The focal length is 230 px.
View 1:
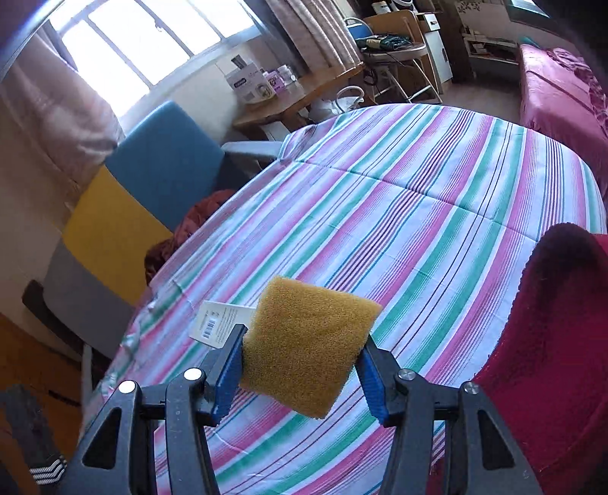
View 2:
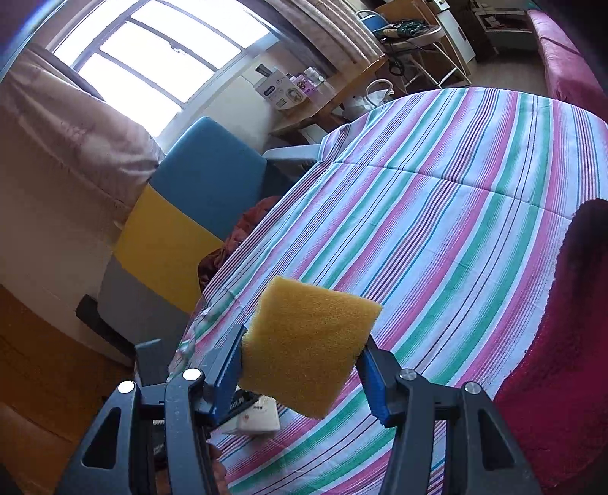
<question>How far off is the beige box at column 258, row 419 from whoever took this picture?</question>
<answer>8.0 in</answer>
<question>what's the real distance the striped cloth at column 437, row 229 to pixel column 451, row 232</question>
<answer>0.7 in</answer>
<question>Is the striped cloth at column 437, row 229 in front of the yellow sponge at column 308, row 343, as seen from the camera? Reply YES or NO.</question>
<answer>NO</answer>
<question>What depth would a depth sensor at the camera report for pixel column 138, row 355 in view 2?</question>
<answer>6.2 in</answer>
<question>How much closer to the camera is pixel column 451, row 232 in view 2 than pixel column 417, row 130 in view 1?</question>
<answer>4.7 in</answer>
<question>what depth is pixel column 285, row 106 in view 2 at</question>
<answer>35.3 in</answer>
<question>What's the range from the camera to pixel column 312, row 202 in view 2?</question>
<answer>16.4 in</answer>
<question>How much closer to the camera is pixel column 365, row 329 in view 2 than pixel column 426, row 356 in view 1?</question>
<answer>2.5 in</answer>
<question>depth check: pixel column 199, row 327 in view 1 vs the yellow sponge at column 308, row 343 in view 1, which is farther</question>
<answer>pixel column 199, row 327 in view 1</answer>
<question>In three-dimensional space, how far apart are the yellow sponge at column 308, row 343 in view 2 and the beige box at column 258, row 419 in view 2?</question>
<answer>6.7 in</answer>
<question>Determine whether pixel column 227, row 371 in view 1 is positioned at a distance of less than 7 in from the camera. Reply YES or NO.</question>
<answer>YES</answer>
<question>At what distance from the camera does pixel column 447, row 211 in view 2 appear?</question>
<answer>8.2 in</answer>
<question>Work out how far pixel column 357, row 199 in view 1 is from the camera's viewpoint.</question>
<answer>11.7 in</answer>
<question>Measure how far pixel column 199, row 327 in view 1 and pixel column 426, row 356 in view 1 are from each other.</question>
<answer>9.1 in</answer>
